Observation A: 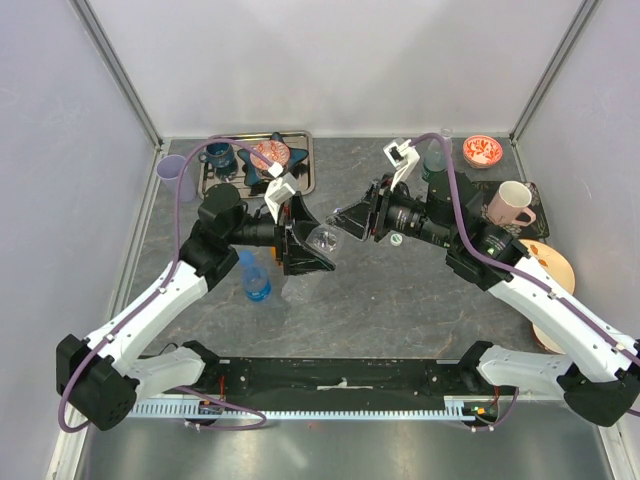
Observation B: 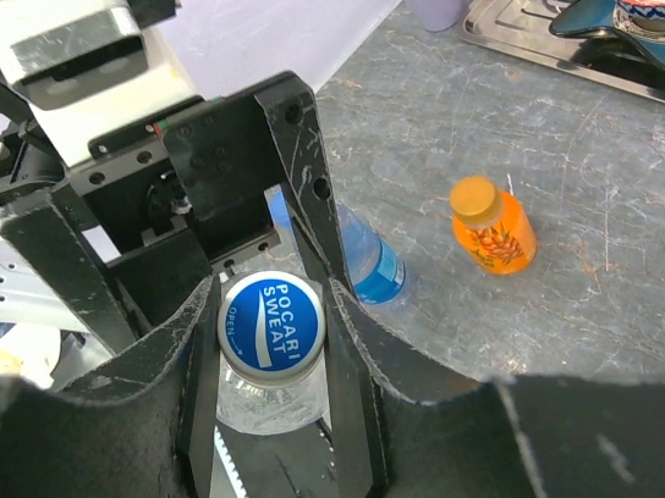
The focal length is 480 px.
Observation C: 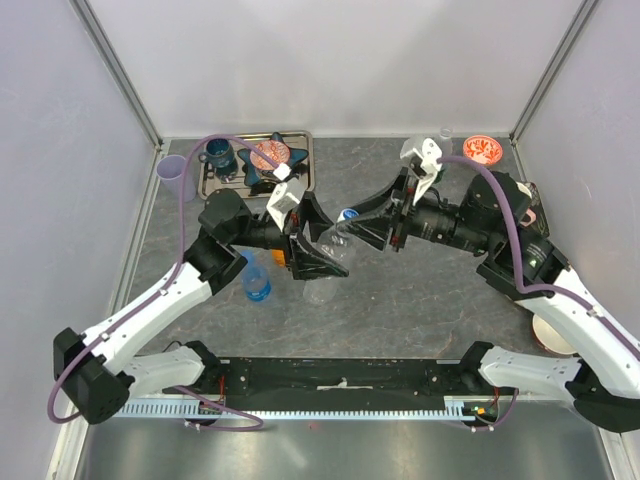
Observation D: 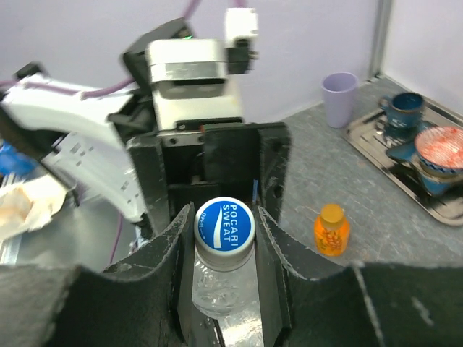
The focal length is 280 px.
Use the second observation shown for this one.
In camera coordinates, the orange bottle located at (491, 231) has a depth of 412mm.
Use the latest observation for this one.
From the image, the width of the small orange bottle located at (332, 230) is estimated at 62mm.
